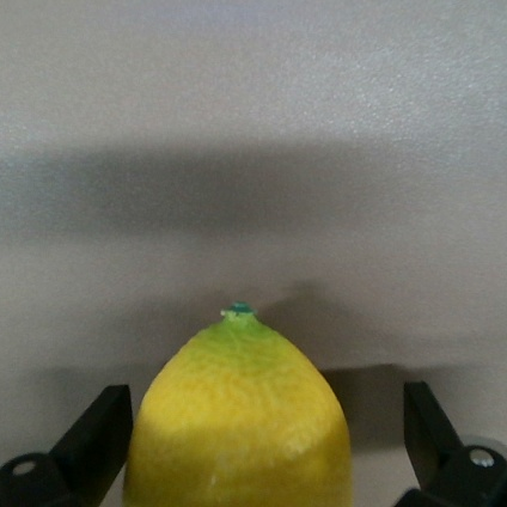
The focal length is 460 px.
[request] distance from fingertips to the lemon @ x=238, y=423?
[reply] Something like 5.9cm.
